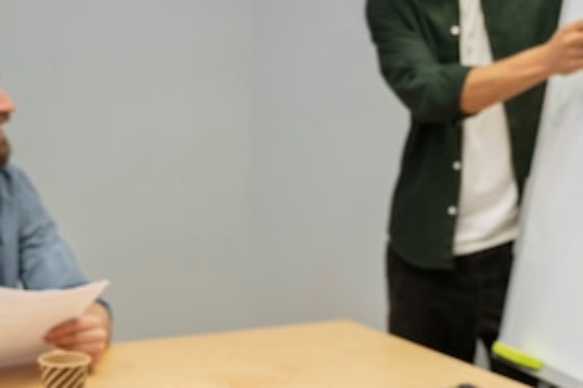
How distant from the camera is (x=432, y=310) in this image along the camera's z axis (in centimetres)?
303

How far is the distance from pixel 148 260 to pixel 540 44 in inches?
78.0

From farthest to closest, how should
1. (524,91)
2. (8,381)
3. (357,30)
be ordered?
(357,30) → (524,91) → (8,381)

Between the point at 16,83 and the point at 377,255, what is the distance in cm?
128

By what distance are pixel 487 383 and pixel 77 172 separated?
7.56 feet

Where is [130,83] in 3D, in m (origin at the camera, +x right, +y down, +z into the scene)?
(-0.54, -0.37, 4.35)

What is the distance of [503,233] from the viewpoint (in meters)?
2.96

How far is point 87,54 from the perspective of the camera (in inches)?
167

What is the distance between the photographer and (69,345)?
2304mm

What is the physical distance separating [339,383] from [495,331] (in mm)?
844

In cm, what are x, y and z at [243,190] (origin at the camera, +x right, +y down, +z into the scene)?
(-18, -1, 464)

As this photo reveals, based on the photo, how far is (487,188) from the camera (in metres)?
2.95

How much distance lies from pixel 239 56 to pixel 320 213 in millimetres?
690

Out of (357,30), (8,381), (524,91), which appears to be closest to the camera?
(8,381)

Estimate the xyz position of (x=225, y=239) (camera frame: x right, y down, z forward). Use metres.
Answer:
(-0.24, 0.17, 4.63)

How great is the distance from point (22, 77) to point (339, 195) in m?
1.09

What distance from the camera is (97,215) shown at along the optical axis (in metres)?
4.33

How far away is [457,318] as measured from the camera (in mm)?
2993

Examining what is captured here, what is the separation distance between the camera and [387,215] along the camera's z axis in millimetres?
3921

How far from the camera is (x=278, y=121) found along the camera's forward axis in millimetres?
4479

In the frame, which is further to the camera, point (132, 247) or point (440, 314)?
point (132, 247)

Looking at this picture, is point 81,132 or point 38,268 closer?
point 38,268

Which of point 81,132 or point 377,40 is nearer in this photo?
point 377,40
